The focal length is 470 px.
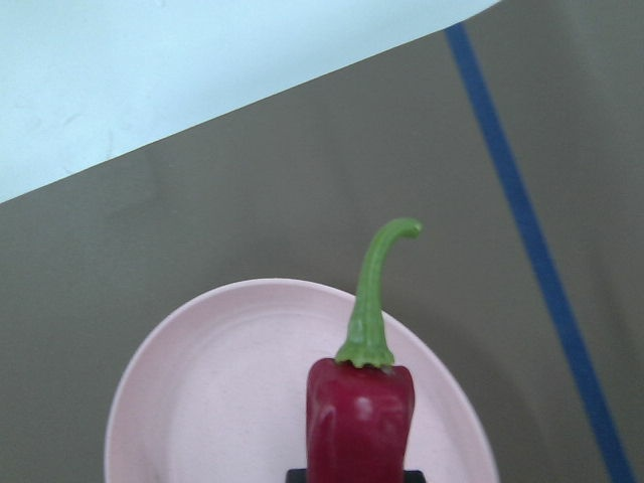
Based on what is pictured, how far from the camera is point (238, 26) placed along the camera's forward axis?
0.307 m

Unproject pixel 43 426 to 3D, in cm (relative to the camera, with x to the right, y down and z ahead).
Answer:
(-17.4, 11.4, 29.1)

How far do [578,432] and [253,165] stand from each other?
0.213 meters

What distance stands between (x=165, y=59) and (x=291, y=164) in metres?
0.133

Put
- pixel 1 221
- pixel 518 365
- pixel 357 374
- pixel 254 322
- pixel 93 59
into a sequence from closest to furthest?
pixel 357 374 → pixel 518 365 → pixel 254 322 → pixel 1 221 → pixel 93 59

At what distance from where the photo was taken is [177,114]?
0.309 m

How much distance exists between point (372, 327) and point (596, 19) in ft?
0.693

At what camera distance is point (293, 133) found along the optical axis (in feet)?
0.850

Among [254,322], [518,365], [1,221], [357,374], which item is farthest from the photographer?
[1,221]

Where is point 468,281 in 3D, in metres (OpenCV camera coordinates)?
(0.074, 0.019, 0.235)

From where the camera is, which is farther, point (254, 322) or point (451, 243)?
point (254, 322)

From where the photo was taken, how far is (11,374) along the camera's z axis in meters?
0.298

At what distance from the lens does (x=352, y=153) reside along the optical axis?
0.251 m

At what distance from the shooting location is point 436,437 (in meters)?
0.230

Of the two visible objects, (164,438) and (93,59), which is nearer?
(164,438)

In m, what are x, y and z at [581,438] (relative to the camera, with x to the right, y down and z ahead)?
(0.123, 0.092, 0.220)

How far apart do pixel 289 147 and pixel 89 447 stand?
220 millimetres

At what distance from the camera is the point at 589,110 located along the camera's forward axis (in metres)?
0.226

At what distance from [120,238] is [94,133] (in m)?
0.091

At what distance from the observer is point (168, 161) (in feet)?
0.905

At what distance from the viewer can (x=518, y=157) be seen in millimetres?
232

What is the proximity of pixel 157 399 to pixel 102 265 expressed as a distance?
0.289 ft

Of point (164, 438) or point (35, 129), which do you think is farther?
point (35, 129)
